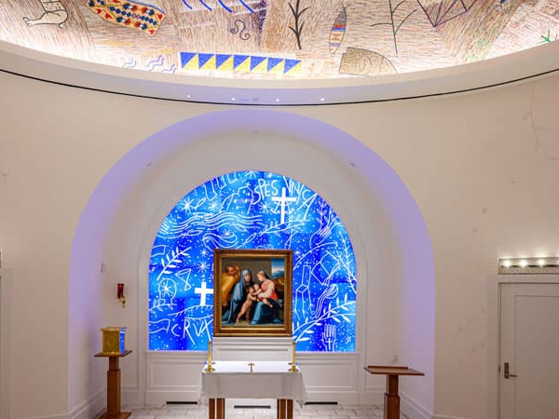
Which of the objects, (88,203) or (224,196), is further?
(224,196)

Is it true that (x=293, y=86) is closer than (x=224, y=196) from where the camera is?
Yes

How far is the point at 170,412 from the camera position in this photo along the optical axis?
29.1 feet

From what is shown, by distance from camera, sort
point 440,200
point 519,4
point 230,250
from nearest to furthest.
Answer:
1. point 519,4
2. point 440,200
3. point 230,250

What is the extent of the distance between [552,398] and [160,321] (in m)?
5.85

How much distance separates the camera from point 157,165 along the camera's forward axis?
9454mm

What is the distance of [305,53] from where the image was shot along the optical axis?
7723 mm

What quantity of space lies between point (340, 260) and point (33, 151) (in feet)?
17.4

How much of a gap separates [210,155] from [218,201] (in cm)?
80

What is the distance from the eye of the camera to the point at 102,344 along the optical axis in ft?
27.8

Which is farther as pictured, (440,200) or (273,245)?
(273,245)

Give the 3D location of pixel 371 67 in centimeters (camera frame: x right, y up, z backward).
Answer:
(126, 196, -784)

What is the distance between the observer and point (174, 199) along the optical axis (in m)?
9.54

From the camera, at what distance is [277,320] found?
9.50 meters

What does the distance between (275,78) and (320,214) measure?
2790 mm

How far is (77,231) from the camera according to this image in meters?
7.58

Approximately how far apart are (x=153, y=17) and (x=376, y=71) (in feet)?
10.2

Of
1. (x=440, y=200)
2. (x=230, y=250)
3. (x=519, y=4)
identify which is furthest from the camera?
(x=230, y=250)

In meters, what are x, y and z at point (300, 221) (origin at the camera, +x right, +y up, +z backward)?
(0.36, -0.20, -9.83)

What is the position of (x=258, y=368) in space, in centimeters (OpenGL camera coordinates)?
(-28, -212, -752)

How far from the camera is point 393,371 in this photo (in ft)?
23.2

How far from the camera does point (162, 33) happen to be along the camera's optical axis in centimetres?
729

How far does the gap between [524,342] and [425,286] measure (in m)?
1.54
